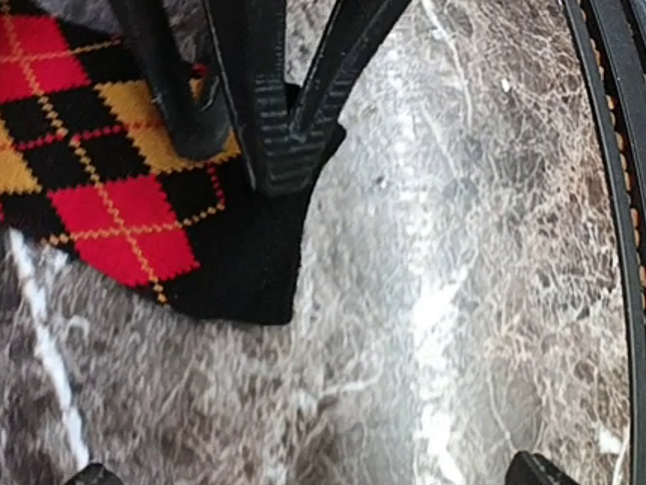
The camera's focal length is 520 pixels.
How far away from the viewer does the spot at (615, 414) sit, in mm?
172 millimeters

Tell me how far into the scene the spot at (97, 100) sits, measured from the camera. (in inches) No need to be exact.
6 inches

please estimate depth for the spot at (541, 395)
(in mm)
169 millimeters

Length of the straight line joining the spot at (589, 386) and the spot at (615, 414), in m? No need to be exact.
0.02 meters

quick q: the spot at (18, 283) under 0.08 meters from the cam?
no

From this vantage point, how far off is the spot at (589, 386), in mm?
172 millimeters

